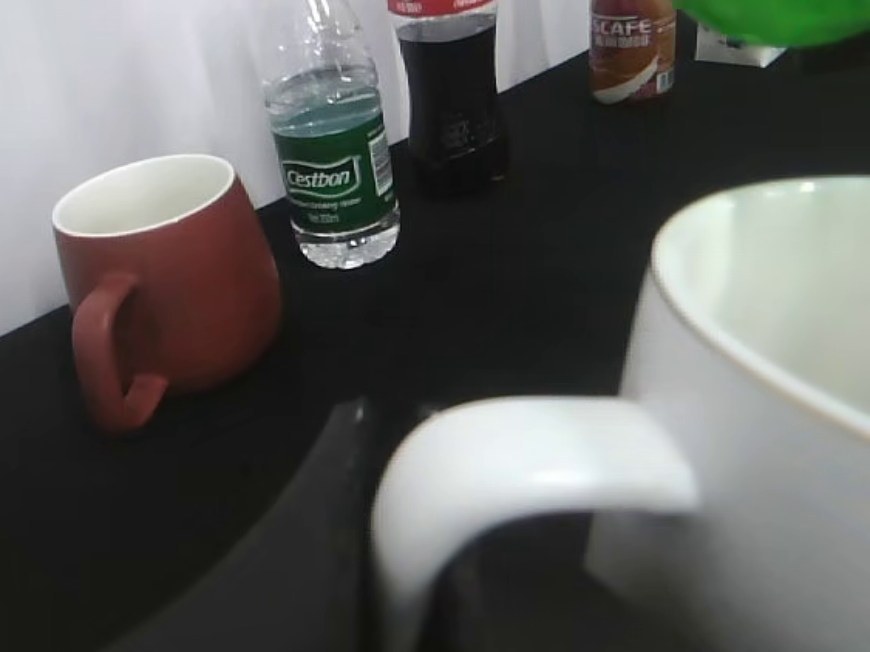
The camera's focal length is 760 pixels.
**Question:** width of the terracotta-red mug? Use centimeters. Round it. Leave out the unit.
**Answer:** 8

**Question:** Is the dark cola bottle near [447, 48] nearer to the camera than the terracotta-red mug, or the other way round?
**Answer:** terracotta-red mug

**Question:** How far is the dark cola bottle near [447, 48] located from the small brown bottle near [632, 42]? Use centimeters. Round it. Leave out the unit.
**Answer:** 15

